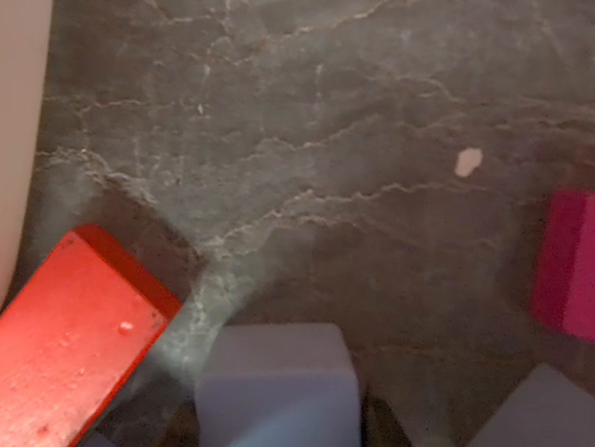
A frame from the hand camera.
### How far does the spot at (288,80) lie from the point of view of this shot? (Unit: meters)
Approx. 0.118 meters.

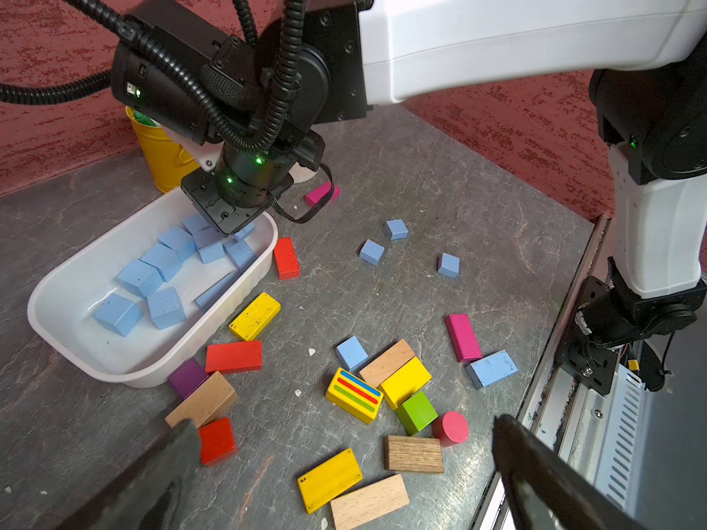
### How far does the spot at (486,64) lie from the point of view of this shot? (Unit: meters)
Approx. 0.176 meters.

